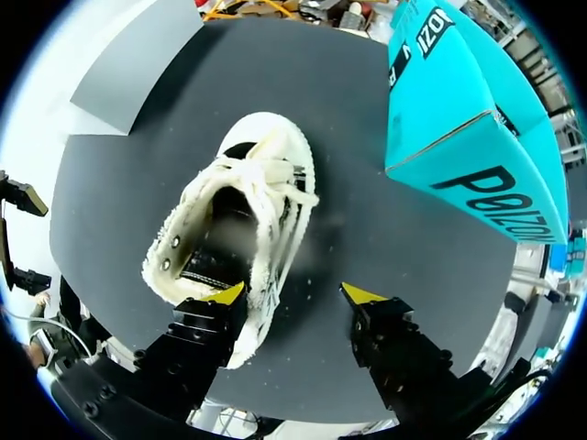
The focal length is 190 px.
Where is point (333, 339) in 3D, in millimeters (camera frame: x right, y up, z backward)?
(47, -146, -194)

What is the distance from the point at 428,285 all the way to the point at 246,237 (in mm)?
232

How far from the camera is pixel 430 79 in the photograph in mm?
104

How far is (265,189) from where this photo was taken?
121 millimetres

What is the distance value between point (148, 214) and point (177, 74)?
23.2 centimetres

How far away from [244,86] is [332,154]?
5.91 inches

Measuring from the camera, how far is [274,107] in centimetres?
20.7

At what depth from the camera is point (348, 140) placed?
20.5 centimetres

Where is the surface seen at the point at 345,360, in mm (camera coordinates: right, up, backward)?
(67, -185, -193)

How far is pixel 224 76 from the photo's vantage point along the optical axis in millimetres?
211

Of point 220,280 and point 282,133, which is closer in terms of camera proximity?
point 220,280

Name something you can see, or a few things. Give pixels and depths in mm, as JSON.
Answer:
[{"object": "shoe", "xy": [229, 228], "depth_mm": 130}]

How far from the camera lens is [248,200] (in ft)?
0.414

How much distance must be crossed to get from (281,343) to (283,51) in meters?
0.398

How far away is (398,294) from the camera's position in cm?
19.6

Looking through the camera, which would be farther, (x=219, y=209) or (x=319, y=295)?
(x=319, y=295)

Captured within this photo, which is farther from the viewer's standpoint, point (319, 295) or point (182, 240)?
point (319, 295)

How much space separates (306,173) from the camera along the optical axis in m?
0.159
